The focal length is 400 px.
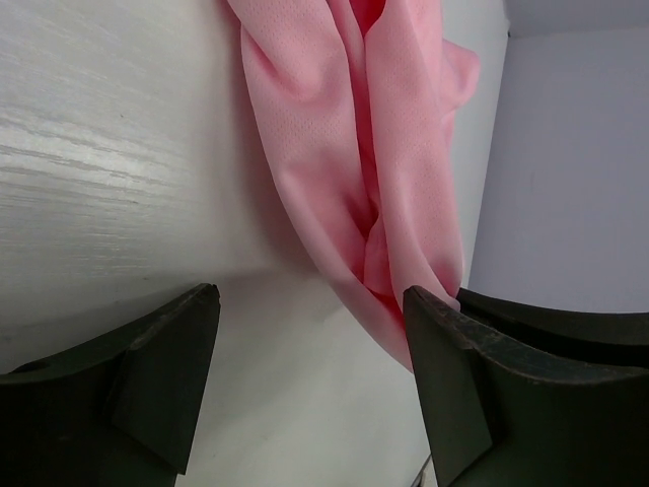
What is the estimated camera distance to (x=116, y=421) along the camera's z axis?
79 millimetres

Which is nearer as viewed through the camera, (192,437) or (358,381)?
(192,437)

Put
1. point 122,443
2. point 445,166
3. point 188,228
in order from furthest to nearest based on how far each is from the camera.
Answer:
point 445,166
point 188,228
point 122,443

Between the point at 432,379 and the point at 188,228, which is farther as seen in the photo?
the point at 188,228

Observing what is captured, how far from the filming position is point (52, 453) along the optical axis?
0.208 ft

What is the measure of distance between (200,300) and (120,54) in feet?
0.248

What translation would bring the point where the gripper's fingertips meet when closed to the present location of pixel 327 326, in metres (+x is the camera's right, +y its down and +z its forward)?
(0.006, 0.031, 0.094)

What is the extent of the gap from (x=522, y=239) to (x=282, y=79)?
68.0 centimetres

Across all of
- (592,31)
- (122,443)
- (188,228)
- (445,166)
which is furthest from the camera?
(592,31)

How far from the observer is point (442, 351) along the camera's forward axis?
0.338ft

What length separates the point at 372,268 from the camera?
0.165 meters

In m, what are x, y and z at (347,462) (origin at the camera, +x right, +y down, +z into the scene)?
(0.016, 0.167, 0.309)

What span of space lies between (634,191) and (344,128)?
692 millimetres

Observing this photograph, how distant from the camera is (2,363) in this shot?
3.74 inches

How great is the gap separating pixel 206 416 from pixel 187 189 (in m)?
0.093

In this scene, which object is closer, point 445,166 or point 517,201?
point 445,166

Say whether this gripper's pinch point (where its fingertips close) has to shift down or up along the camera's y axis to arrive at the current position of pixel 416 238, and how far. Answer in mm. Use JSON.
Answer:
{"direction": "up", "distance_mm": 20}

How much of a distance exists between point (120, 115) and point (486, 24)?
536mm

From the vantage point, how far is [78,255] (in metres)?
0.107

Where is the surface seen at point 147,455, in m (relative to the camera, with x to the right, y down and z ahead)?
(-0.042, 0.048, 0.092)

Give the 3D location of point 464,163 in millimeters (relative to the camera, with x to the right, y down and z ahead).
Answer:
(181, -112, 520)

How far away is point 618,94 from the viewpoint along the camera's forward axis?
0.648 metres

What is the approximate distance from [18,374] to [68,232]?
4.5 centimetres

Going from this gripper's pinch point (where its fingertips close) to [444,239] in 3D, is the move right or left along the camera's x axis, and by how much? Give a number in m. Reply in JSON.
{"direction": "right", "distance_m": 0.056}

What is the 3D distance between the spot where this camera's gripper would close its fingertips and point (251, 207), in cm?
4.6

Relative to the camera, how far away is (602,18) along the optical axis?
25.12 inches

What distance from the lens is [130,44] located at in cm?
11.0
